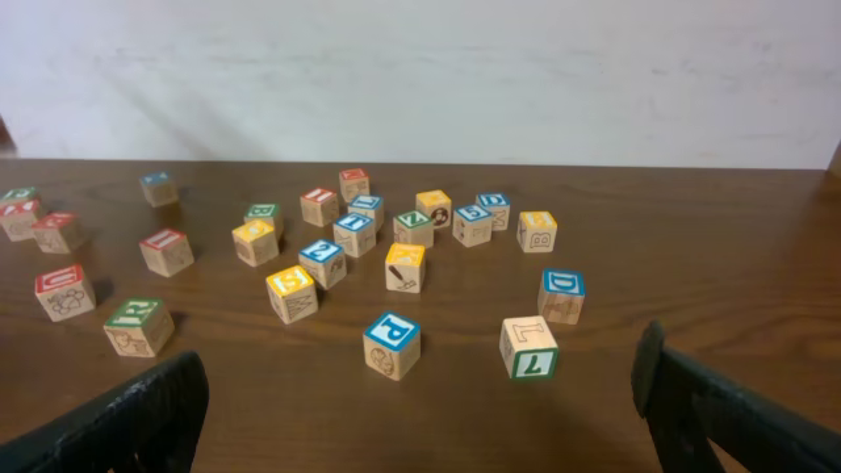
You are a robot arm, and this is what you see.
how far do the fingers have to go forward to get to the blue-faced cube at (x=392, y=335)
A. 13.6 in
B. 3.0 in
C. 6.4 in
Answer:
C.
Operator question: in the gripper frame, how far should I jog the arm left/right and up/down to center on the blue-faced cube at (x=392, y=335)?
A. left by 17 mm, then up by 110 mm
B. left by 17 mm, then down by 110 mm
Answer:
B.
